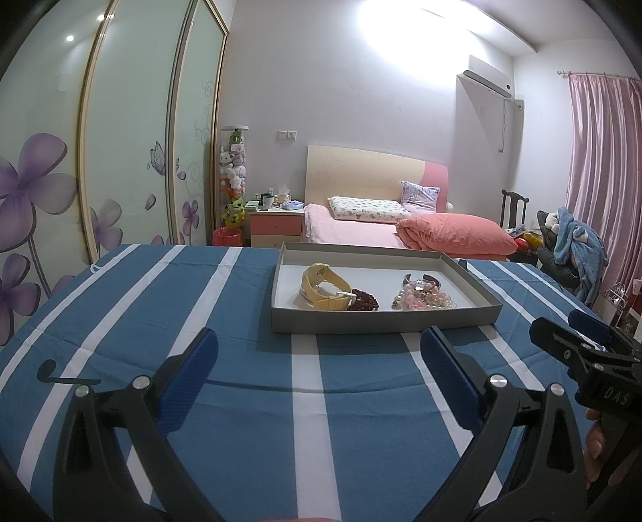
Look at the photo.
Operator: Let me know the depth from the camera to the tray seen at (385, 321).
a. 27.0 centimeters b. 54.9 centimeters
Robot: a
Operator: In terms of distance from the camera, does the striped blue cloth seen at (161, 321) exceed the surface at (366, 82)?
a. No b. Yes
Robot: a
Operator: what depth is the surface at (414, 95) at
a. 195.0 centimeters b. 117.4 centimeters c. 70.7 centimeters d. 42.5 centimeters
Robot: a
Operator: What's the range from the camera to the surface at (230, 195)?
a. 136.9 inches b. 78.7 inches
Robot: b
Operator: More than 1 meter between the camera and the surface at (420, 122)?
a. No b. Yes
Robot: b
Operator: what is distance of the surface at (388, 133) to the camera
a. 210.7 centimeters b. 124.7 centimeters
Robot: a
